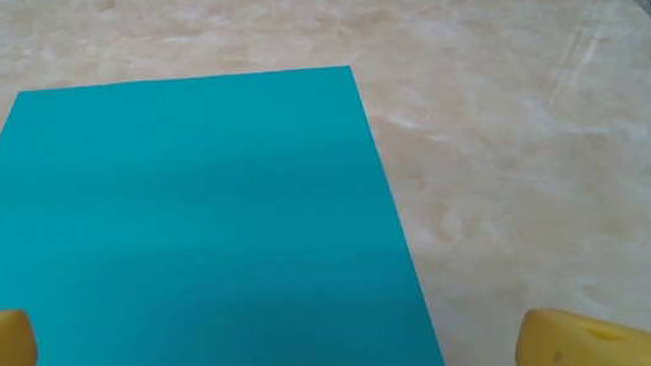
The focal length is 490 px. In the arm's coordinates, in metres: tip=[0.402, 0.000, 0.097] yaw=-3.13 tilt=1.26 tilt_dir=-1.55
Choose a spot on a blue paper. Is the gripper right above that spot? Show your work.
Blue paper: pixel (193, 235)
Going straight down, the gripper lands: below the image
Error right in the image ~ -0.039 m
Error up in the image ~ 0.085 m
Image right, in the arm's axes = (cos(yaw), sin(yaw)) = (cos(-3.13), sin(-3.13)) = (-1.000, -0.012)
Image up, in the arm's axes = (-sin(yaw), cos(yaw)) = (0.012, -1.000)
Move = error right * image right + error up * image up = -0.039 * (-1.000, -0.012) + 0.085 * (0.012, -1.000) = (0.040, -0.085) m
New position = tip + move = (0.402, 0.000) + (0.040, -0.085) = (0.442, -0.085) m
Length of the move = sqrt(0.040**2 + (-0.085)**2) = 0.094 m
Lined up (within 0.02 m)? 0.094 >= 0.02, so no
